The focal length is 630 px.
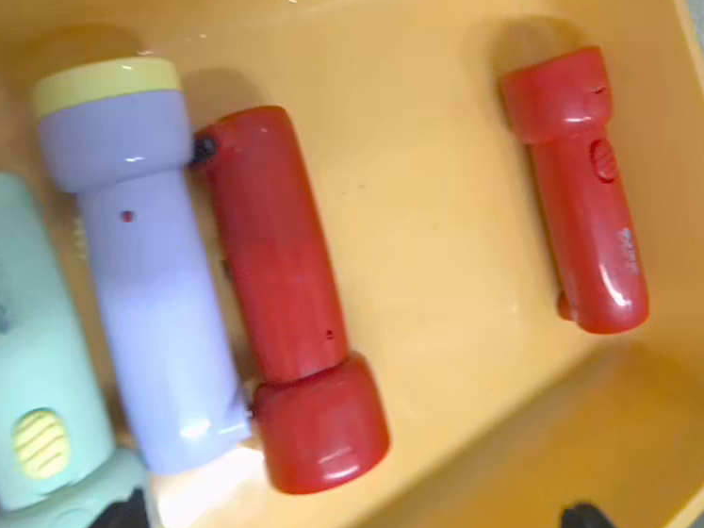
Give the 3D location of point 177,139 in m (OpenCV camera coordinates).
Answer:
(-0.054, -0.037, 0.195)

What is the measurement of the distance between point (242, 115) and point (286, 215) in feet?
0.114

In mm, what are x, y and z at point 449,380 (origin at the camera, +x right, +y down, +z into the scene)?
(42, 46, 284)

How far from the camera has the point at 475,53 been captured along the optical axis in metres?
0.286

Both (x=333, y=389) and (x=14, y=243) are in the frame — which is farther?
(x=333, y=389)

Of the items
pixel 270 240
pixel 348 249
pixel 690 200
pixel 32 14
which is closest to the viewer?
pixel 32 14

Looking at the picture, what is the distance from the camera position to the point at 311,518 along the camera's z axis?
25.8 cm

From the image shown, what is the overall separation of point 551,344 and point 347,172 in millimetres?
131

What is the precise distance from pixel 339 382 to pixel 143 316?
2.61 inches

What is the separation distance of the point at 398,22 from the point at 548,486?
0.644ft

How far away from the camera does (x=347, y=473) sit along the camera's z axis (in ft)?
0.712

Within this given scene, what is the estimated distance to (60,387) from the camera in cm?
18.3

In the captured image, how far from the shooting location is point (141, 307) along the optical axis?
0.194 m

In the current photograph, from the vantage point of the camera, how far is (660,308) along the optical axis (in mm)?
309

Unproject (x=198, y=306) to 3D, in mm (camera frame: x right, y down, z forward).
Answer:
(-48, 11, 202)

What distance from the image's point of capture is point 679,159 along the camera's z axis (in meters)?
0.282

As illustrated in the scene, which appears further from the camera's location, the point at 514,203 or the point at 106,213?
the point at 514,203

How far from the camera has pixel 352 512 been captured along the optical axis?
265 millimetres

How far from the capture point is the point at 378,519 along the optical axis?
0.882 feet

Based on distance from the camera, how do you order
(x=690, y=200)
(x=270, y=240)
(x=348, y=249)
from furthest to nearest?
(x=690, y=200) → (x=348, y=249) → (x=270, y=240)

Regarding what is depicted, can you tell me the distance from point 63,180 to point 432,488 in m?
0.186

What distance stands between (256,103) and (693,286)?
213mm

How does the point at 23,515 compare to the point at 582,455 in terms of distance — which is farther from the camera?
the point at 582,455
